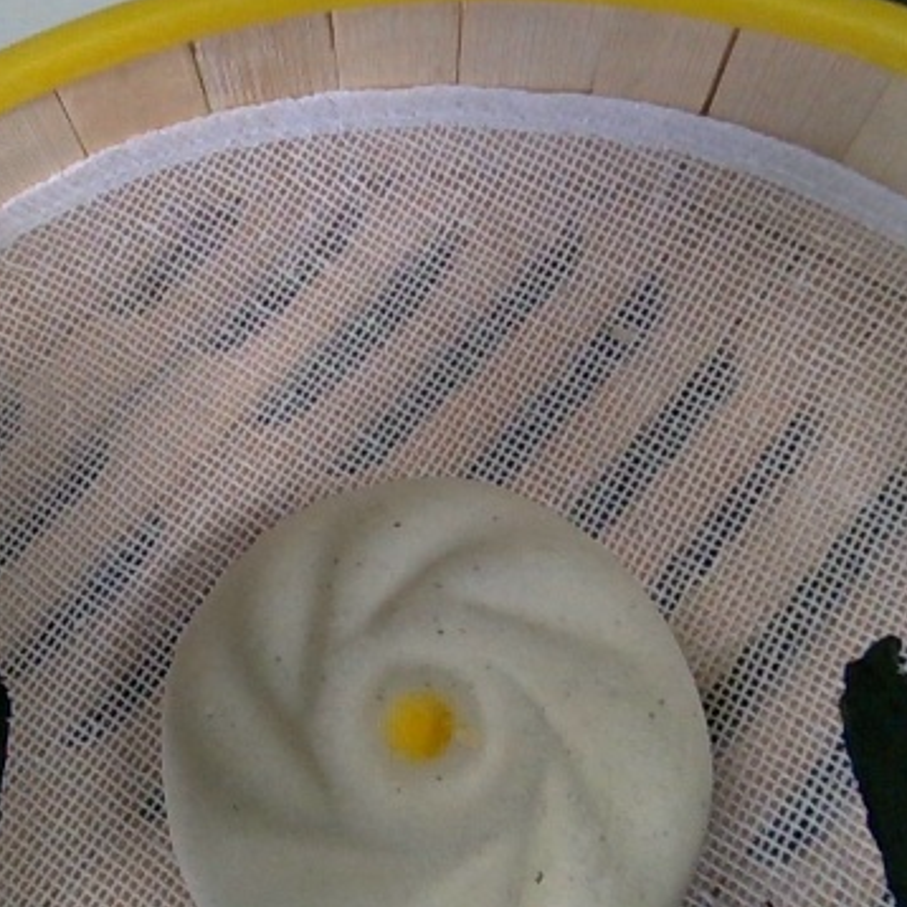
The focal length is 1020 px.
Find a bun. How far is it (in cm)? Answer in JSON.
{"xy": [434, 753], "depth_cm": 8.9}
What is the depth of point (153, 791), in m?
0.121
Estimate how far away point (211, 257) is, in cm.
13.9
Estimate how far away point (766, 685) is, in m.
0.119
